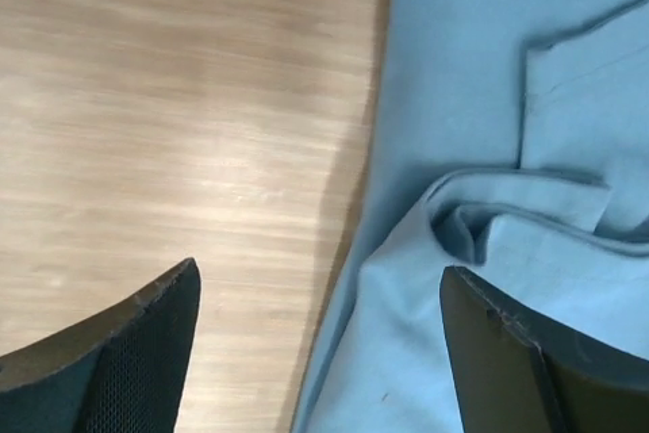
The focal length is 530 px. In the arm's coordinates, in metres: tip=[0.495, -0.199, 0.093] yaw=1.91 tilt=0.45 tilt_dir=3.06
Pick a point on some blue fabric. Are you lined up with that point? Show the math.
Blue fabric: at (571, 146)
Going straight down, the gripper lands at: (290, 169)
Gap right in the picture ~ 0.115 m
Gap up in the picture ~ 0.007 m
Picture right, in the arm's axes = (cos(yaw), sin(yaw)) = (cos(1.91), sin(1.91)) = (-0.333, 0.943)
Picture up, in the arm's axes = (-sin(yaw), cos(yaw)) = (-0.943, -0.333)
Move = gap right * picture right + gap up * picture up = 0.115 * (-0.333, 0.943) + 0.007 * (-0.943, -0.333) = (-0.045, 0.106) m
Goal = tip + move = (0.495, -0.199) + (-0.045, 0.106) = (0.450, -0.093) m
Length of the move = sqrt((-0.045)**2 + 0.106**2) = 0.115 m
Lined up (within 0.02 m)? 0.115 >= 0.02, so no
